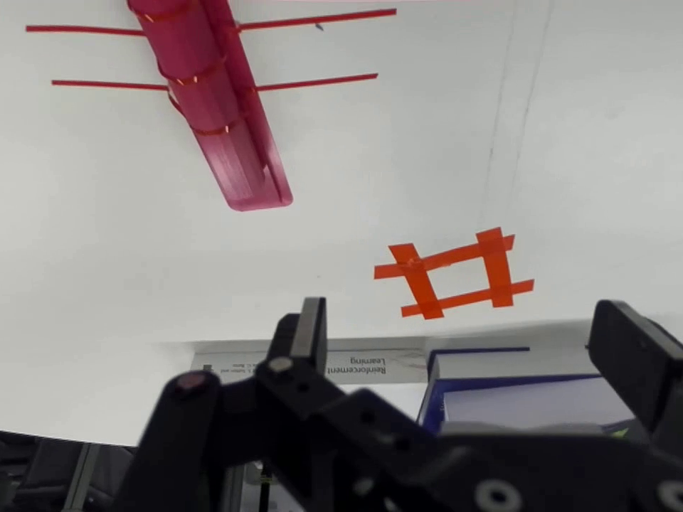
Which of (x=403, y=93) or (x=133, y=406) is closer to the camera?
(x=403, y=93)

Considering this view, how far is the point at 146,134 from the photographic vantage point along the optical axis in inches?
11.38

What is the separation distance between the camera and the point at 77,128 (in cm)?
28.6

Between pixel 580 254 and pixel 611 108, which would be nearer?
pixel 611 108

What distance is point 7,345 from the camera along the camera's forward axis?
49.3cm

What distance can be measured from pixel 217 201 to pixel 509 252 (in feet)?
0.728

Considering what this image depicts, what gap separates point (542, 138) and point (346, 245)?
15.6 centimetres

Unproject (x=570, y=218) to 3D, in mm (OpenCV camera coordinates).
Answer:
(166, -27, 345)

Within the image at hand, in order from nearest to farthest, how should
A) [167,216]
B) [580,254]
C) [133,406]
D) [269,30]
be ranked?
[269,30], [167,216], [580,254], [133,406]

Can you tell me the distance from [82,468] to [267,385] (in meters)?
3.185

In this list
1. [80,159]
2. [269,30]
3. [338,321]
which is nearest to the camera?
[269,30]

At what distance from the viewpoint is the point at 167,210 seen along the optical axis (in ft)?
1.112

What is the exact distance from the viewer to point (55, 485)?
2.745 metres

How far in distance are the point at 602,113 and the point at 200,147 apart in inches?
9.01

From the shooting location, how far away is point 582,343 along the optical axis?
49.4cm

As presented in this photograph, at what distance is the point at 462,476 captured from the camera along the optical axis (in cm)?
7.2

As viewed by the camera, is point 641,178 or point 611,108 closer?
point 611,108

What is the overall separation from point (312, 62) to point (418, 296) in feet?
0.762

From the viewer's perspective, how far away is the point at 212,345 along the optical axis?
492 mm

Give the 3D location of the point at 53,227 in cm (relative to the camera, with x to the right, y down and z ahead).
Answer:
(-20.3, -2.0, 35.2)

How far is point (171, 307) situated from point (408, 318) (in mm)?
214

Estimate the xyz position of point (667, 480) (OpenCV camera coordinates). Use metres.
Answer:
(0.049, 0.033, 0.071)

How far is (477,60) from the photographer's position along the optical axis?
0.251 metres
